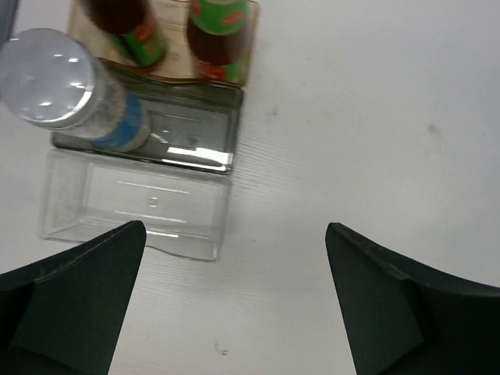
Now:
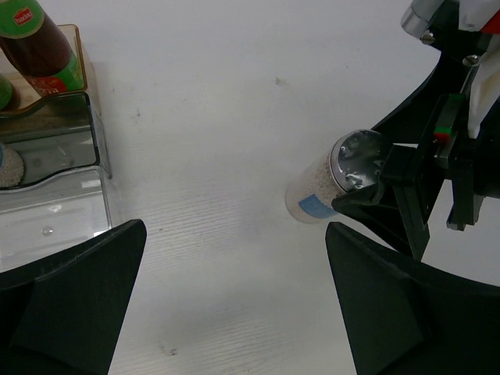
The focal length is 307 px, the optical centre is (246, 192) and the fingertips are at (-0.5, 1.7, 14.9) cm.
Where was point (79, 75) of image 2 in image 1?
[242, 69]
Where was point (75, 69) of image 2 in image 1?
[242, 62]
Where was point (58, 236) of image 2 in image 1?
[160, 210]
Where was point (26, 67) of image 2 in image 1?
[203, 55]
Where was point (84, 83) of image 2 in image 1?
[244, 77]
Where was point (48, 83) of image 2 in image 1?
[212, 70]
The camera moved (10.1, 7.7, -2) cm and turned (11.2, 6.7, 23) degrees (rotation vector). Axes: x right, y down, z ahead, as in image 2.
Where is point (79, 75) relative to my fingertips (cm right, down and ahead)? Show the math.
Match in image 1: (242, 69)
Lens distortion: small
Without the rotation = (242, 69) rotated by (-11.2, -6.7, -23) degrees = (173, 149)
Parallax in x = 173 - 79 = 94 px
Pixels from centre = 173 - 246 = -73 px
Depth = (focal length · move right - pixels from centre · move ahead) / parallax = (307 · 10.1 - (-73) · (-2)) / 94 = (3100.7 - 146) / 94 = 2954.7 / 94 = 31.4 cm
Right of the camera ≈ -17.4 cm
Down from the camera ≈ -12.2 cm
From the fingertips = (right, down, depth) - fingertips = (-17.4, -12.2, 31.4) - (-0.5, 1.7, 14.9) = (-16.9, -13.9, 16.5) cm
Between the fingers? no
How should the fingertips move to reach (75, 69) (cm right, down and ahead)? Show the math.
Match in image 1: (242, 62)
Lens distortion: small
Without the rotation = (242, 62) rotated by (-11.2, -6.7, -23) degrees = (171, 143)
Parallax in x = 171 - 75 = 96 px
Pixels from centre = 171 - 246 = -75 px
Depth = (focal length · move right - pixels from centre · move ahead) / parallax = (307 · 10.1 - (-75) · (-2)) / 96 = (3100.7 - 150) / 96 = 2950.7 / 96 = 30.7 cm
Right of the camera ≈ -17.4 cm
Down from the camera ≈ -12.6 cm
From the fingertips = (right, down, depth) - fingertips = (-17.4, -12.6, 30.7) - (-0.5, 1.7, 14.9) = (-16.9, -14.3, 15.8) cm
Between the fingers? no
